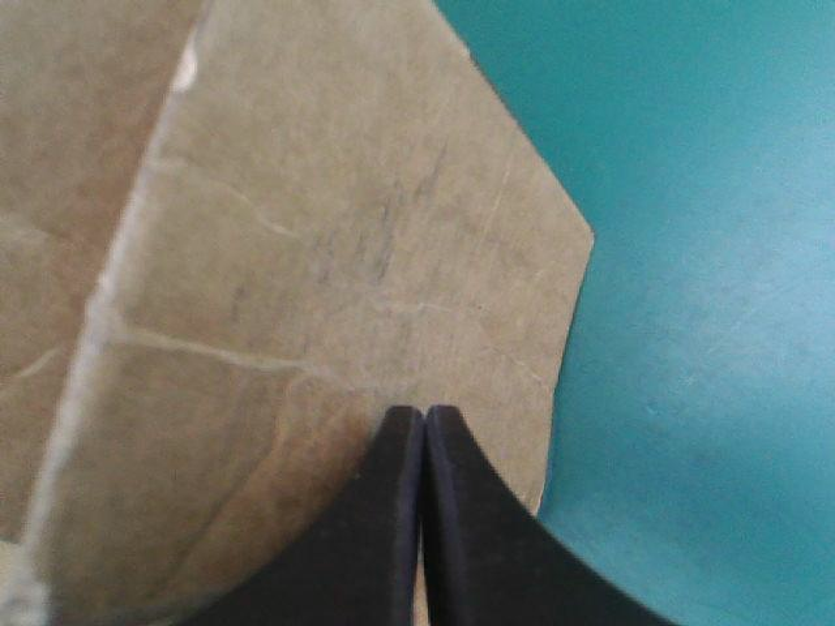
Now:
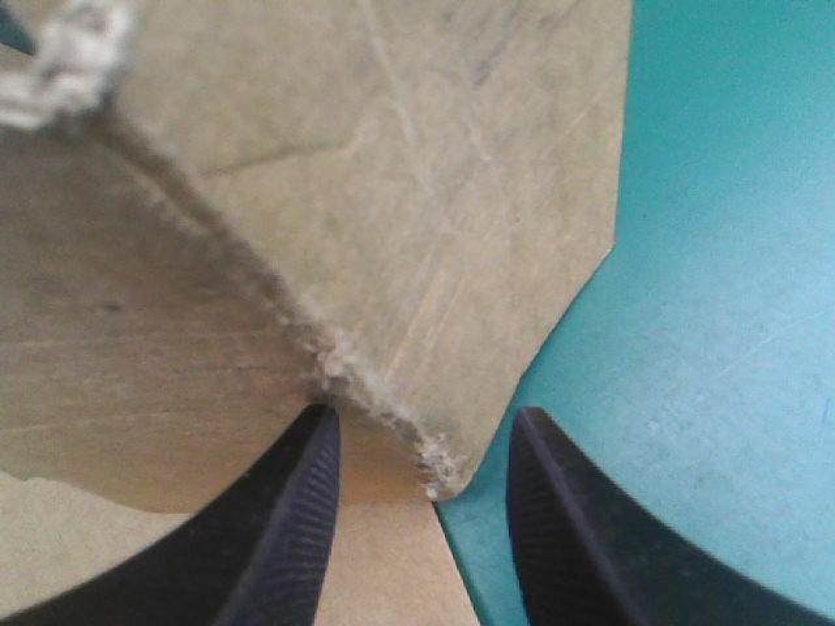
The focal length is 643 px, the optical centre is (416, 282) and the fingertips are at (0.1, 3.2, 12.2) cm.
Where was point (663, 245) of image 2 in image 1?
[639, 229]
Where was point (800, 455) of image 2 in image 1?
[792, 424]
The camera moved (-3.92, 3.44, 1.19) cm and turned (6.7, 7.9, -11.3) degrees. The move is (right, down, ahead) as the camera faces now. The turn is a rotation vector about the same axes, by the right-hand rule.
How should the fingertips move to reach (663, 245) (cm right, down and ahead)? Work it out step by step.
In image 1: (639, 229)
Lens distortion: small
With the camera's turn undone = (639, 229) rotated by (-6.7, -7.9, 11.3) degrees = (543, 339)
Disparity in x = 543 - 663 = -120 px
Pixels from centre = 543 - 416 = 127 px
Depth = (focal length * move right - pixels from centre * move ahead) / disparity = (643 * (-3.92) - 127 * 1.19) / (-120) = (-2520.56 - 151.13) / (-120) = -2671.69 / (-120) = 22.3 cm
Right of the camera = (x - centre x) * depth / focal length = (663 - 416) * 22.3 / 643 = 8.6 cm
Down from the camera = (y - centre y) * depth / focal length = (245 - 282) * 22.3 / 643 = -1.3 cm
Offset = (right, down, depth) - fingertips = (8.6, -1.3, 22.3) - (0.1, 3.2, 12.2) = (8.5, -4.5, 10.1) cm
Would closing now pinch that exact spot? no
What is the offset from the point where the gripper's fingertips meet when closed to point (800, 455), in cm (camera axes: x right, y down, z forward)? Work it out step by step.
In image 1: (792, 424)
Lens distortion: small
With the camera's turn undone = (792, 424) rotated by (-6.7, -7.9, 11.3) degrees = (653, 554)
Disparity in x = 653 - 800 = -147 px
Pixels from centre = 653 - 416 = 237 px
Depth = (focal length * move right - pixels from centre * move ahead) / disparity = (643 * (-3.92) - 237 * 1.19) / (-147) = (-2520.56 - 282.03) / (-147) = -2802.59 / (-147) = 19.1 cm
Right of the camera = (x - centre x) * depth / focal length = (800 - 416) * 19.1 / 643 = 11.4 cm
Down from the camera = (y - centre y) * depth / focal length = (455 - 282) * 19.1 / 643 = 5.1 cm
Offset = (right, down, depth) - fingertips = (11.4, 5.1, 19.1) - (0.1, 3.2, 12.2) = (11.3, 1.9, 6.9) cm
Would closing now pinch that exact spot? no
